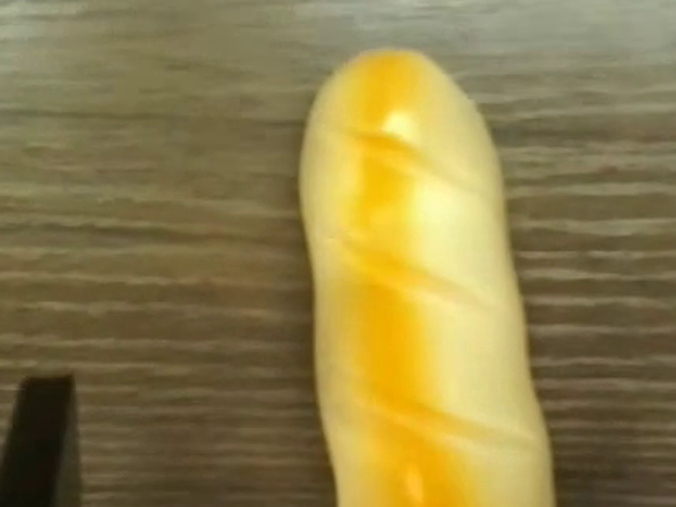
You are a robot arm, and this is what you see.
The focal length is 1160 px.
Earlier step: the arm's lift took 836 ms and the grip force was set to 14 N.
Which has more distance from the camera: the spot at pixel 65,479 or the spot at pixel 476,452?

the spot at pixel 476,452

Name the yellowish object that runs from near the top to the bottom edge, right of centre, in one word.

Bread

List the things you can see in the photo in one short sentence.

A shiny toy bread loaf on a wood-grain surface, with a dark gripper finger at the lower left.

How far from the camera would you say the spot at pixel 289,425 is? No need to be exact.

approx. 0.21 m

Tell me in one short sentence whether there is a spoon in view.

No, there is no spoon in view.

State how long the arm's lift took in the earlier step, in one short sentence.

The arm's lift took 836 ms.

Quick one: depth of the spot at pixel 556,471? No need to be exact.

approx. 0.21 m

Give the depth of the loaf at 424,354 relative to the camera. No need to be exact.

approx. 0.19 m

